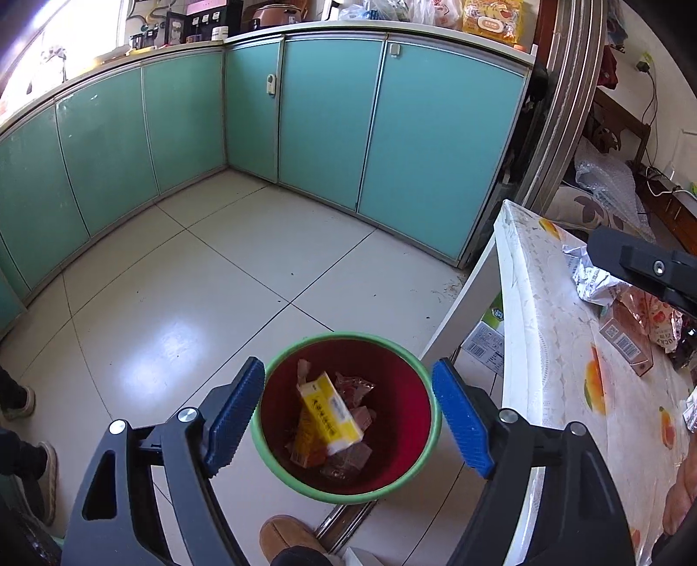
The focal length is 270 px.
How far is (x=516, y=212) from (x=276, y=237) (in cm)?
77.5

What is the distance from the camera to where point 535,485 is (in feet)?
0.29

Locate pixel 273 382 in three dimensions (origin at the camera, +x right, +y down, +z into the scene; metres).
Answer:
(-0.103, 0.123, 0.344)

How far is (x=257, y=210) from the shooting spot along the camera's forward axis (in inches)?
39.53

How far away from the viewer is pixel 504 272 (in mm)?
255

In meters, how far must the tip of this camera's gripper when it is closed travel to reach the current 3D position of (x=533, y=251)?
0.23

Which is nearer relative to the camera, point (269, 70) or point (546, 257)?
point (546, 257)

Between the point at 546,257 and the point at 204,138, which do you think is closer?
the point at 546,257

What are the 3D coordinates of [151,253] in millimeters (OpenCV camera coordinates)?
(-722, -145, 775)

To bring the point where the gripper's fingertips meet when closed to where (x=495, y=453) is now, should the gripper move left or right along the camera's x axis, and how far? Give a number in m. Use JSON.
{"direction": "right", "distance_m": 0.042}

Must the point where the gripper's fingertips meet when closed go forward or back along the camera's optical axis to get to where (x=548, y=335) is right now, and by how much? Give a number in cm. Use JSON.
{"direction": "forward", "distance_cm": 2.8}

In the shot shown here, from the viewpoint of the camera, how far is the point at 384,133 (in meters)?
0.73

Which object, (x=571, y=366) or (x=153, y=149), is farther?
(x=153, y=149)

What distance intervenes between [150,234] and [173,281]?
13.55 inches

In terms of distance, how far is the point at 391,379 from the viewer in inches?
16.14

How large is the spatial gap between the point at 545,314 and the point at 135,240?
4.030 feet

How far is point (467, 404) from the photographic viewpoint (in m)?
0.08

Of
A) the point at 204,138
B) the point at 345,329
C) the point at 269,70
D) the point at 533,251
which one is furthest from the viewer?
the point at 204,138

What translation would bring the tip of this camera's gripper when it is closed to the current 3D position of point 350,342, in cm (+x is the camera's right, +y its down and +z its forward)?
(0.2, 3.9, 26.3)

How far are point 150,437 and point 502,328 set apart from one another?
69.5 cm

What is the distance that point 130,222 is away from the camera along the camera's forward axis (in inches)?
34.72

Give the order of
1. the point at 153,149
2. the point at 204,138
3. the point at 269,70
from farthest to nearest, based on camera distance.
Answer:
the point at 204,138 → the point at 153,149 → the point at 269,70

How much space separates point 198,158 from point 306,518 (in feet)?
4.83

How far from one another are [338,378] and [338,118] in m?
0.81

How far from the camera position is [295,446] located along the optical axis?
1.264 feet

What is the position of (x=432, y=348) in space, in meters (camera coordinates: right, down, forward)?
(0.176, 0.116, 0.540)

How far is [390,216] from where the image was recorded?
92.0 centimetres
